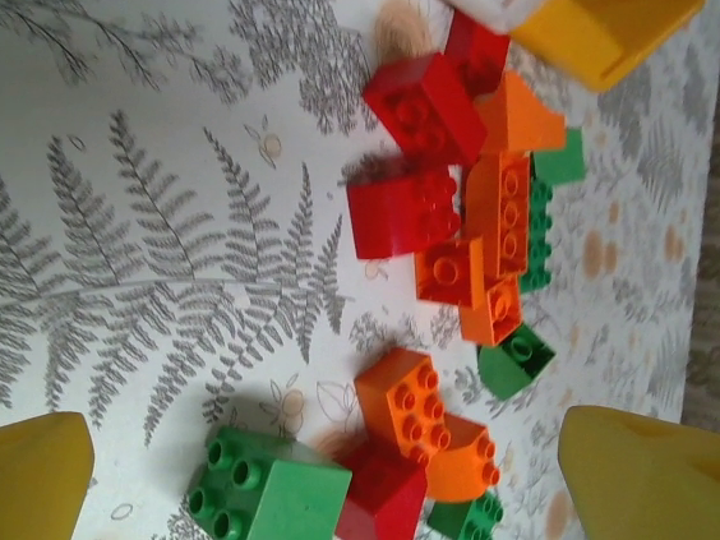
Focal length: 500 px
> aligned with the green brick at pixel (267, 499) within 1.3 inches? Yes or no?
No.
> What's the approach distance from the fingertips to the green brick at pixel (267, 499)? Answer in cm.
3.3 centimeters.
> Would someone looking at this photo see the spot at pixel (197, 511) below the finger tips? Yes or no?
Yes.
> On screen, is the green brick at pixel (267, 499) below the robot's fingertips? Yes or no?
Yes.
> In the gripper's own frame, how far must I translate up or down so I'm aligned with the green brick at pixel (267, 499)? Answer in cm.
Down 6.2 centimeters.
